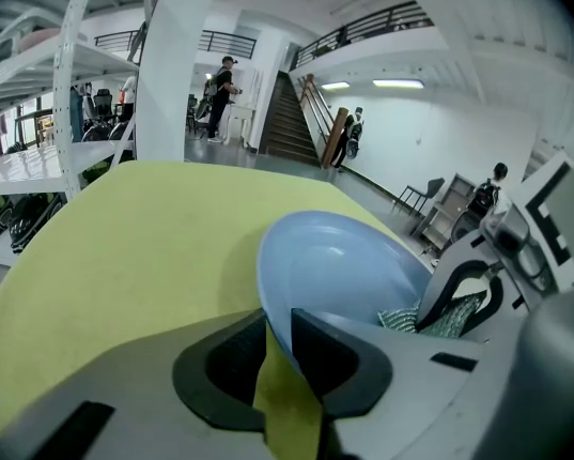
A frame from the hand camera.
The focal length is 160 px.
Tell me the distance from the camera to the plate at (347, 266).
1) 0.2 m 2) 0.4 m 3) 0.8 m

1) 0.2 m

Tell me the distance from the camera to the spot at pixel (331, 170).
1) 2.4 m 2) 1.7 m 3) 3.4 m 4) 1.2 m

3) 3.4 m

Tell me the distance from the camera to the staircase at (294, 123).
1) 16.0 m 2) 3.5 m 3) 34.2 m 4) 7.5 m

2) 3.5 m

Tell me the distance from the camera to the spot at pixel (181, 119).
1) 1.2 m 2) 0.7 m

2) 0.7 m

Tell me the distance from the camera to the spot at pixel (369, 194).
1) 4.3 m 2) 2.8 m

2) 2.8 m

